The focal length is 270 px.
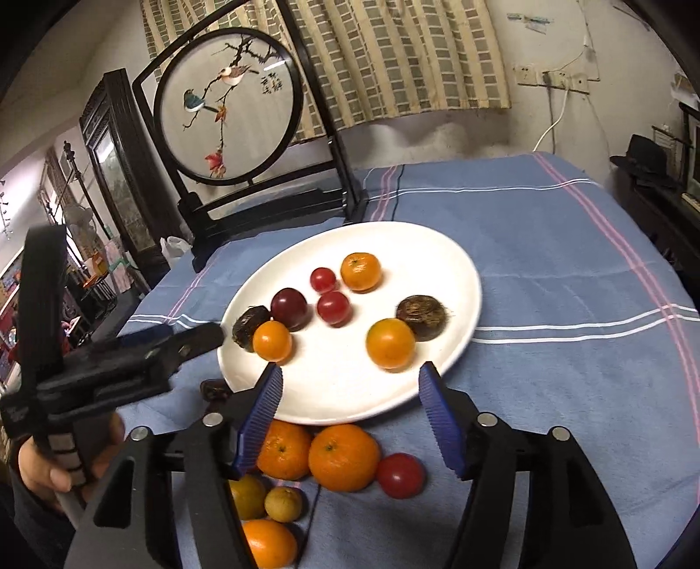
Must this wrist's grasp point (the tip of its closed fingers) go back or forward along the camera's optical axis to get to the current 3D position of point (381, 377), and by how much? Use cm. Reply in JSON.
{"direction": "forward", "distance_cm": 7.1}

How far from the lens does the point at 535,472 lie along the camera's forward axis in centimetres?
5.3

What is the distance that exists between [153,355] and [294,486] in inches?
5.25

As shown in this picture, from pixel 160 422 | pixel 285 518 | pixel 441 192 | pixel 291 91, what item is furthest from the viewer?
pixel 441 192

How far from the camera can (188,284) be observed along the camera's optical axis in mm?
452

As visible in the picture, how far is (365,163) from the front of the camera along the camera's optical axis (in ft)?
3.355

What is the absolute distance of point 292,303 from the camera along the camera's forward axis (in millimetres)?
251

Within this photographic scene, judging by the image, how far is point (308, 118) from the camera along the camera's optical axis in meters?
0.792

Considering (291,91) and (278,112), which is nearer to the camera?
(291,91)

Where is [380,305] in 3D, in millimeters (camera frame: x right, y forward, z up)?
(27, 261, -8)

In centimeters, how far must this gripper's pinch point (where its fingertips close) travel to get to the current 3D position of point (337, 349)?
10.7

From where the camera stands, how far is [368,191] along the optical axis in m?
0.499

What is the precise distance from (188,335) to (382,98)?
972 mm

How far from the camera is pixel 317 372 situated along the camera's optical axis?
0.222 m

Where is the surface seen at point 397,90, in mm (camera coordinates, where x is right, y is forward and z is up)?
(154, 707, 702)

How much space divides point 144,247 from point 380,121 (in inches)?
64.15

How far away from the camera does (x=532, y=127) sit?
69.9cm

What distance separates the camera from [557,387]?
14.7cm

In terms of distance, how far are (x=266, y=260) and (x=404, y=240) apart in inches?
9.06

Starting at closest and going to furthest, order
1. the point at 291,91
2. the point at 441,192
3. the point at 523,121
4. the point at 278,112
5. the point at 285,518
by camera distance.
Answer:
1. the point at 285,518
2. the point at 291,91
3. the point at 278,112
4. the point at 441,192
5. the point at 523,121

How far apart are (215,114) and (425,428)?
518mm

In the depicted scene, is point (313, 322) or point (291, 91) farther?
point (291, 91)

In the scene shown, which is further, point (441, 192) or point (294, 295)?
point (441, 192)

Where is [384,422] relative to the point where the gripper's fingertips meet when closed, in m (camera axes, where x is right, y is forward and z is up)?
(0.022, 0.048, -0.052)

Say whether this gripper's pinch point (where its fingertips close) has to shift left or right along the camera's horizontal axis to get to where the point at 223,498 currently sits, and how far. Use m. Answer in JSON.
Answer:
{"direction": "left", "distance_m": 0.030}

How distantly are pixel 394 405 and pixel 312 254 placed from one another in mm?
238

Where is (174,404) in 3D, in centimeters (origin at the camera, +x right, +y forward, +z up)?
(-20.0, 23.9, -12.1)
